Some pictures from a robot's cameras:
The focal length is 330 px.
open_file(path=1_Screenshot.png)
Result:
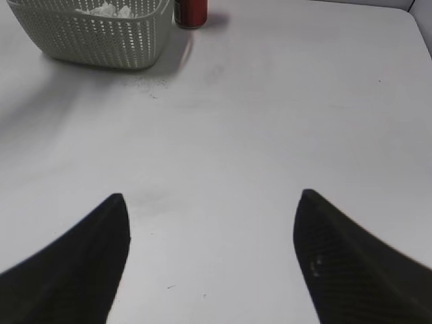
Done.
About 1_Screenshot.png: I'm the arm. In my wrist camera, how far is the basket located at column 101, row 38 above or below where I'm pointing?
Nudge it 2.9 centimetres up.
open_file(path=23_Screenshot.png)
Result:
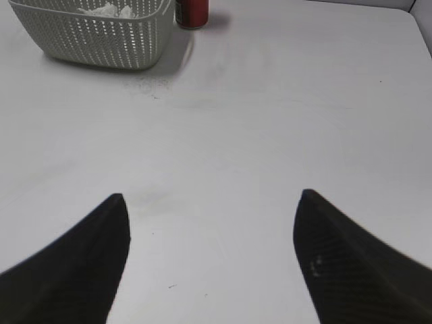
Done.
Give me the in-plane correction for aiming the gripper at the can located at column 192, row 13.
Shift 2.3 centimetres left and 5.3 centimetres up.
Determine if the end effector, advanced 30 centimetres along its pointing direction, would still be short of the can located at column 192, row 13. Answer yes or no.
Yes.
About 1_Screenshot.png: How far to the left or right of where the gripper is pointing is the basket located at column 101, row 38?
13.2 centimetres left, more or less.
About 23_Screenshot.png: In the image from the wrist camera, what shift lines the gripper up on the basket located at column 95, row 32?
About 13.8 centimetres left and 3.6 centimetres up.
